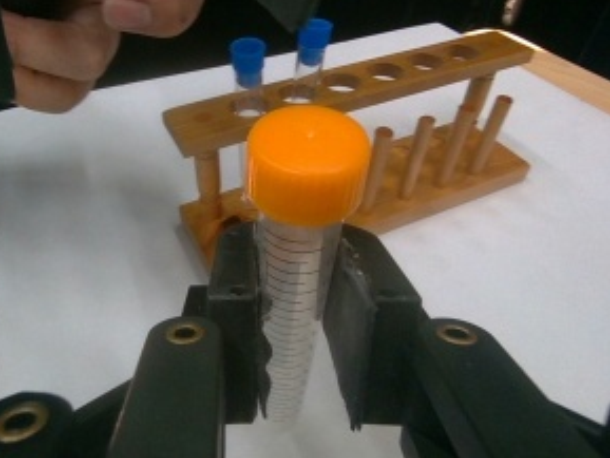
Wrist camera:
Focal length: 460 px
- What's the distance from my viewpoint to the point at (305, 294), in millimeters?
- Approximately 85 mm.
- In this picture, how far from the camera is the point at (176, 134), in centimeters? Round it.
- Approximately 23 cm.
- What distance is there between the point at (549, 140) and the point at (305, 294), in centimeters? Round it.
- Approximately 38 cm.
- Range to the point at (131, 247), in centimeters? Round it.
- Approximately 28 cm.
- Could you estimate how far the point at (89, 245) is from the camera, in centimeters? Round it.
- Approximately 28 cm.
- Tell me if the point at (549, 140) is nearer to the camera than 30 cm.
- No.
